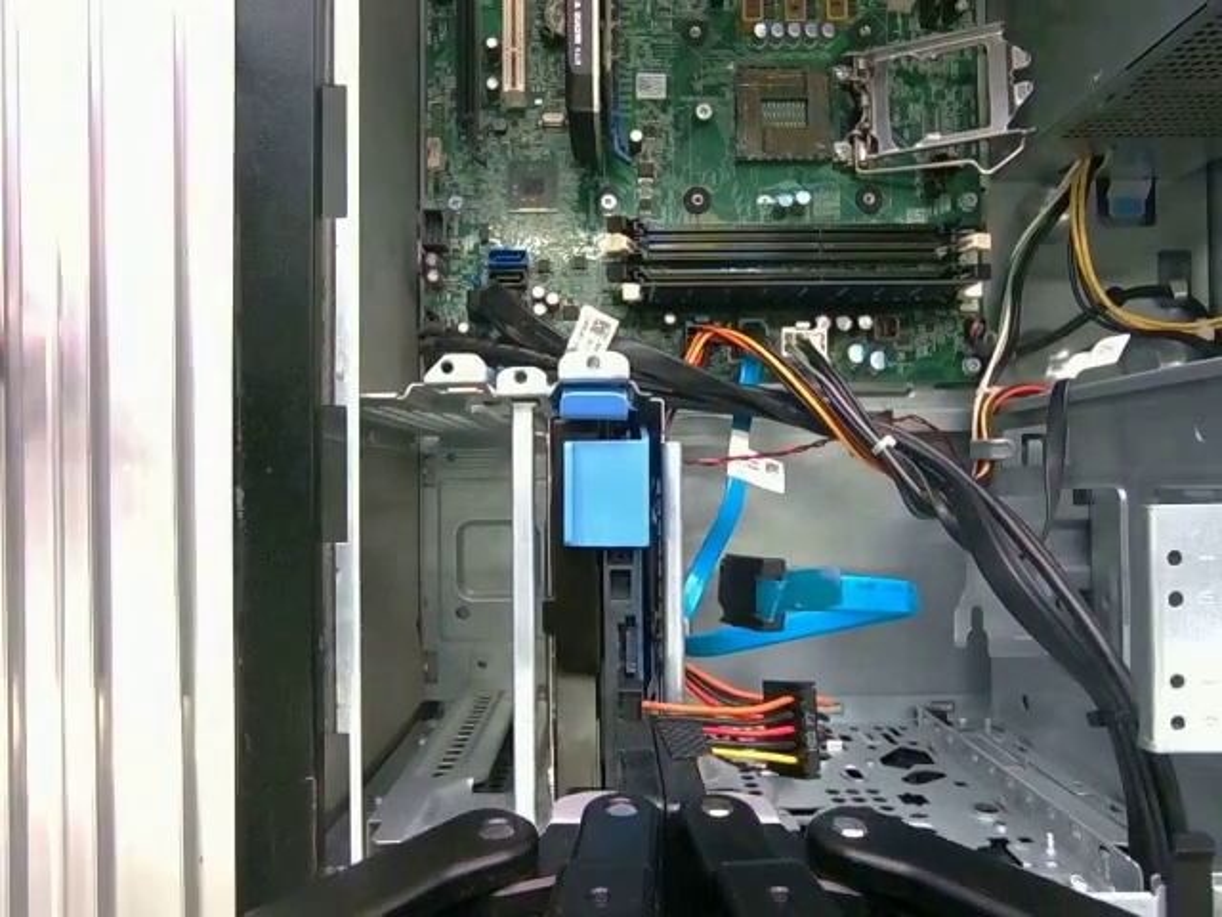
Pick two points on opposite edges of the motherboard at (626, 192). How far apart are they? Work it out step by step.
Real size ≈ 24.4 cm
Edge pixels: (424, 192), (980, 192)
Size in the image = 980 − 424 = 556 px
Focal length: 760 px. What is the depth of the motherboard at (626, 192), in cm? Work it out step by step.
Distance from the camera = focal length × real size / size in the image = 760 × 24.4 / 556 = 33.4 cm
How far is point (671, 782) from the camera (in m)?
0.14
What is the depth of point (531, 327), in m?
0.27
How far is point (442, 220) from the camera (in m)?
0.33
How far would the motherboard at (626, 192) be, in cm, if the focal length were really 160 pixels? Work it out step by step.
Distance from the camera = focal length × real size / size in the image = 160 × 24.4 / 556 = 7.0 cm
